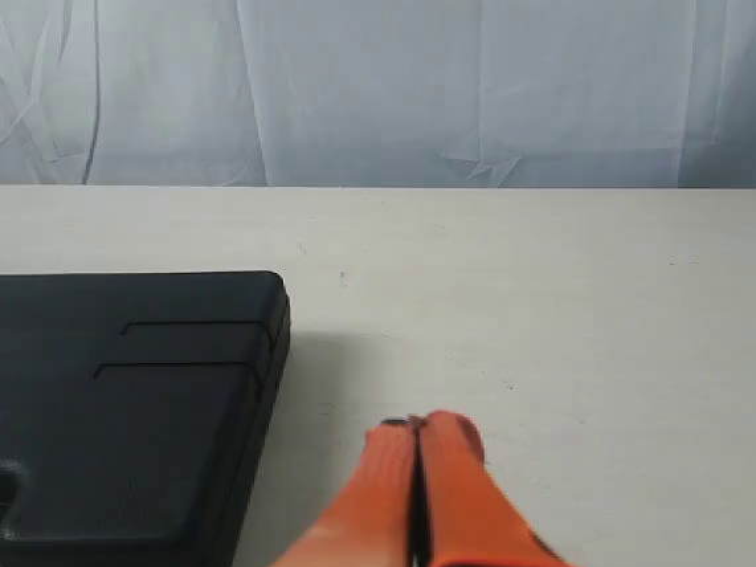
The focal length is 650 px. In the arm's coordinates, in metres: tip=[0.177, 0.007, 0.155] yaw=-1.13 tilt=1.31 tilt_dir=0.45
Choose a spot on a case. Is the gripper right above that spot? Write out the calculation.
Case: pixel (127, 398)
Going straight down, the gripper lands: below the image
Gap right in the image: about -0.145 m
Gap up in the image: about 0.152 m
Image right, in the arm's axes = (cos(yaw), sin(yaw)) = (cos(-1.13), sin(-1.13)) = (0.427, -0.904)
Image up, in the arm's axes = (-sin(yaw), cos(yaw)) = (0.904, 0.427)
Move = gap right * image right + gap up * image up = -0.145 * (0.427, -0.904) + 0.152 * (0.904, 0.427) = (0.075, 0.196) m
New position = tip + move = (0.177, 0.007) + (0.075, 0.196) = (0.252, 0.203) m
Length of the move = sqrt(0.075^2 + 0.196^2) = 0.210 m
Lined up (within 0.02 m)? 0.210 >= 0.02, so no
